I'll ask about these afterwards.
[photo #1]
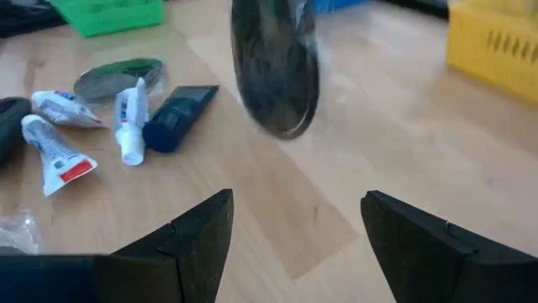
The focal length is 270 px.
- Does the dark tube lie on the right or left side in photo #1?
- Left
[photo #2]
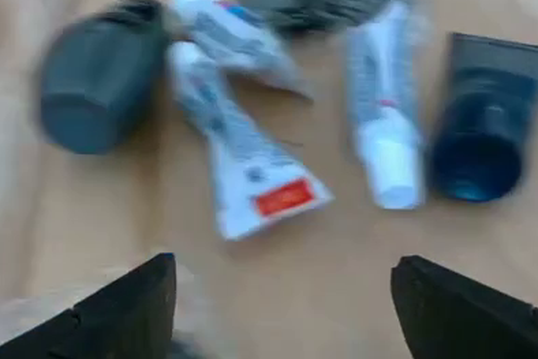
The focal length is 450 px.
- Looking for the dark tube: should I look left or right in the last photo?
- Right
